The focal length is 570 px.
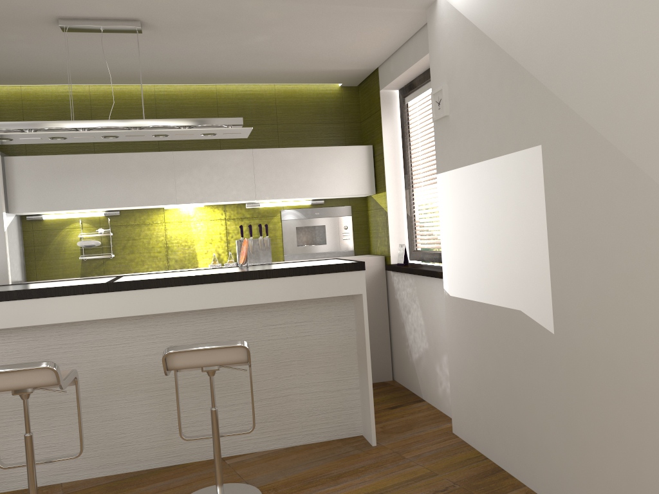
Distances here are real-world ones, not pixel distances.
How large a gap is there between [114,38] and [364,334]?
8.11 ft

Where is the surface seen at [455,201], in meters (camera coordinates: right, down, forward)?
(0.74, -0.27, 3.37)

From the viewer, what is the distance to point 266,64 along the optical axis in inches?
175

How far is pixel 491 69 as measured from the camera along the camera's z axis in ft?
9.44

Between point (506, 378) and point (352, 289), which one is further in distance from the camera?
point (352, 289)

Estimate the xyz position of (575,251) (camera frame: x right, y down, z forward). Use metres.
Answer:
(1.01, 0.02, 2.36)

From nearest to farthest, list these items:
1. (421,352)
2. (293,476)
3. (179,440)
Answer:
(293,476) → (179,440) → (421,352)

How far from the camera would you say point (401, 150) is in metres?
4.86

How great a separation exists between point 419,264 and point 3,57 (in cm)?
334

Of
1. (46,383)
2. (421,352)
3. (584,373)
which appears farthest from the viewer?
(421,352)

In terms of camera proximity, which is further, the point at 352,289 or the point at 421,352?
the point at 421,352

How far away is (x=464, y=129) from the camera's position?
10.5ft

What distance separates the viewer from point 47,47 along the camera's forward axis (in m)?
3.77

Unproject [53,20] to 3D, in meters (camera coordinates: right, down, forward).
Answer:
(-1.60, -1.32, 3.32)

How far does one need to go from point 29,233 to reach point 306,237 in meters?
2.31

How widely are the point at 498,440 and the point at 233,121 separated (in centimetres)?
242

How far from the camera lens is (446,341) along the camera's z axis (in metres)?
3.88

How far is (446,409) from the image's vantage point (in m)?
3.97

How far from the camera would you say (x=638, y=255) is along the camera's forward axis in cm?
202

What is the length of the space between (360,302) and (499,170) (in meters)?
1.19

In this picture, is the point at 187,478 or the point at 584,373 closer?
the point at 584,373

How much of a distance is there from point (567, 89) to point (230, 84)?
3388 millimetres

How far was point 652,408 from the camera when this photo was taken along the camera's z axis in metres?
2.02
